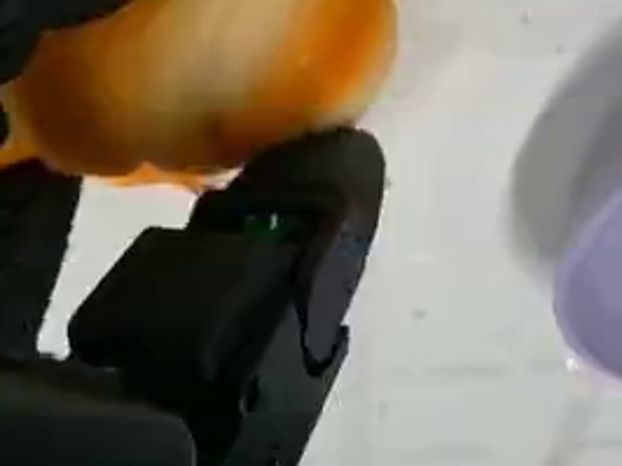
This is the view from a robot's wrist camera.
> Need the closer of the spot at [408, 427] and the bread near [211, 45] to the camera.
the bread near [211, 45]
> Taking depth into account, what's the distance between the spot at [356, 378] and the bread near [211, 45] (meters)?
0.225 m
> In terms of depth, which comes first from the camera: the spot at [389, 296] or the spot at [356, 378]?
the spot at [389, 296]
> Determine whether the spot at [431, 282] or the spot at [597, 385] is closer to the camera.
the spot at [431, 282]
> depth from camera for the spot at [473, 368]
Measure in meters.
0.336 m
> Give the 3D distance separating the spot at [597, 385] and the spot at [485, 172]. Measure in meters.
0.154 m
